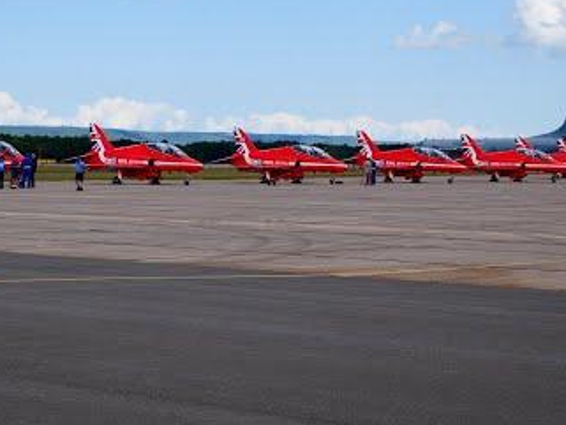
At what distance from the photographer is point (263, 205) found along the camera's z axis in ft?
129

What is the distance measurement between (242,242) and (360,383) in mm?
14488

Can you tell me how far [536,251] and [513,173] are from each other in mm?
55172

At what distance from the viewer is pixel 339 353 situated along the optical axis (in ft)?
35.3

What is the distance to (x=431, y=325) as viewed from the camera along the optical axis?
41.4ft

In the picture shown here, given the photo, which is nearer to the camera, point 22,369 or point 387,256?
point 22,369

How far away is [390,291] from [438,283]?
1.42 meters

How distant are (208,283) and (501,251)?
7374 millimetres

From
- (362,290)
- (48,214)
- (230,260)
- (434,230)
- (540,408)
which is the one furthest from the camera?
(48,214)

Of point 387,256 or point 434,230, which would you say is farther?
point 434,230

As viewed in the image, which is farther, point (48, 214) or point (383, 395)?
point (48, 214)

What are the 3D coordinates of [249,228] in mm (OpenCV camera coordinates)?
(-748, 353, 28001)

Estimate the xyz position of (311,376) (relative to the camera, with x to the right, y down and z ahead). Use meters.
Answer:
(0.21, 1.24, 9.63)

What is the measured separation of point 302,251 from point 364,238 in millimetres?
3292

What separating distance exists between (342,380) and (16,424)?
2708mm

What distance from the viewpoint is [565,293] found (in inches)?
619

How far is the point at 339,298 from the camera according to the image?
48.8ft

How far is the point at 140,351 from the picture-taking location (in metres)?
10.7

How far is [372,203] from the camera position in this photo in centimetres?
4167

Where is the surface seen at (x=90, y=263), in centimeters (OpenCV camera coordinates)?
(-295, 79, 1923)

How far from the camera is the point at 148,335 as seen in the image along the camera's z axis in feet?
38.3

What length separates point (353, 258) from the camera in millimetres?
20615

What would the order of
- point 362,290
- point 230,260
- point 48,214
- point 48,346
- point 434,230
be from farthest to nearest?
point 48,214
point 434,230
point 230,260
point 362,290
point 48,346
